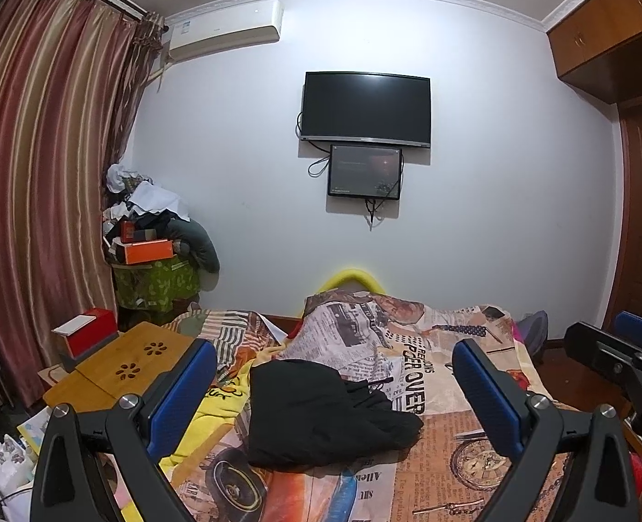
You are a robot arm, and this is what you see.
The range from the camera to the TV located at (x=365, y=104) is 5 feet.
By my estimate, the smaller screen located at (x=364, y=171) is 5 feet from the camera.
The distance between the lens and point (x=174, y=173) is 5 feet.
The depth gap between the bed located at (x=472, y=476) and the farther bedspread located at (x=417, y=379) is 1 foot.
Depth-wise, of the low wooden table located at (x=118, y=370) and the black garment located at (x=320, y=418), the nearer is the black garment.
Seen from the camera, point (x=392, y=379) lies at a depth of 2 feet.
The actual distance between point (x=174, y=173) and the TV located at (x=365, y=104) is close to 4 feet.
